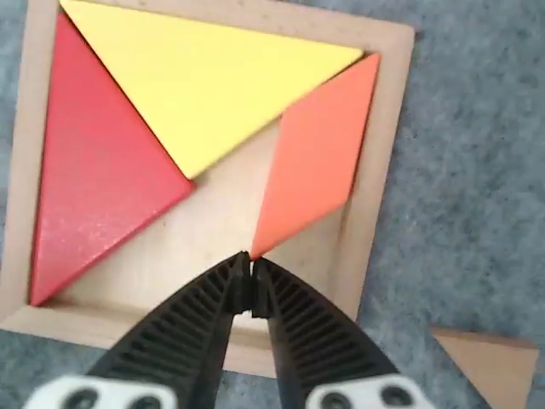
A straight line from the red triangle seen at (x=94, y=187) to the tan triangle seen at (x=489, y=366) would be 14.6 cm long.
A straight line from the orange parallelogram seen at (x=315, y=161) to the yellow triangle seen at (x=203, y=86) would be 4.3 cm long.
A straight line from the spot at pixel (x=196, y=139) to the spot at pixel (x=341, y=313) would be 7.0 cm long.
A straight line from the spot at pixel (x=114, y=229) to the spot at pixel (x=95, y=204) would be 1.0 cm long.
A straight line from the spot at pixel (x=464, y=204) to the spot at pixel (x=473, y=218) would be 0.6 cm long.
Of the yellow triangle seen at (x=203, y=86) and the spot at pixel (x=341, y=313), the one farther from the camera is the yellow triangle seen at (x=203, y=86).
